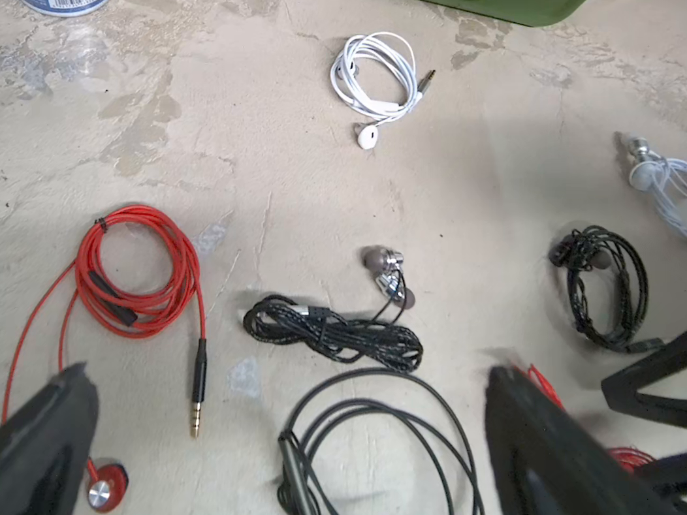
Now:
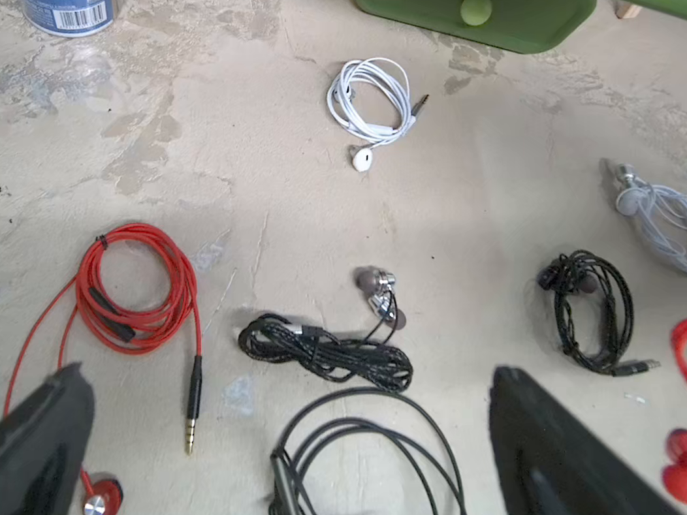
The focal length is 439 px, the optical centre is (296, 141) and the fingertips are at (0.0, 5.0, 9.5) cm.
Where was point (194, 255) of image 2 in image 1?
[196, 237]
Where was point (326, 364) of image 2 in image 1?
[333, 345]
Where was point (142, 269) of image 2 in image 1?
[144, 251]
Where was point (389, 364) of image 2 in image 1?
[398, 344]
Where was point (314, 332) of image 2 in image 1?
[321, 313]
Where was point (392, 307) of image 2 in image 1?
[401, 287]
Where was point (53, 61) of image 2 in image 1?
[47, 42]
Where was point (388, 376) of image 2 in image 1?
[397, 356]
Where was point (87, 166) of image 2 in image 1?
[84, 148]
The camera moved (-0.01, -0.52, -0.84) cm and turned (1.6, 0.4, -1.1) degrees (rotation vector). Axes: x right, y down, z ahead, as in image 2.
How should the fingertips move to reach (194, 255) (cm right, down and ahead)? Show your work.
In image 1: (196, 237)
Lens distortion: small
With the camera's turn undone = (196, 237) rotated by (-1.6, -0.4, 1.1) degrees = (190, 248)
Parallax in y = 248 - 255 = -7 px, too small to triangulate
Depth by eye: about 25.1 cm
Right of the camera: about -5.8 cm
Down from the camera: about 6.1 cm
Offset = (right, down, depth) - fingertips = (-5.8, 6.1, 25.1) - (0.0, 5.0, 9.5) = (-5.8, 1.1, 15.6) cm
Between the fingers? no
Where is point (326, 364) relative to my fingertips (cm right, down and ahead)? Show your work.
In image 1: (333, 345)
Lens distortion: small
With the camera's turn undone = (333, 345) rotated by (-1.6, -0.4, 1.1) degrees = (326, 361)
Parallax in y = 361 - 364 = -3 px, too small to triangulate
Depth by eye: about 23.0 cm
Right of the camera: about 1.6 cm
Down from the camera: about 11.0 cm
Offset = (right, down, depth) - fingertips = (1.6, 11.0, 23.0) - (0.0, 5.0, 9.5) = (1.6, 6.0, 13.5) cm
Between the fingers? no
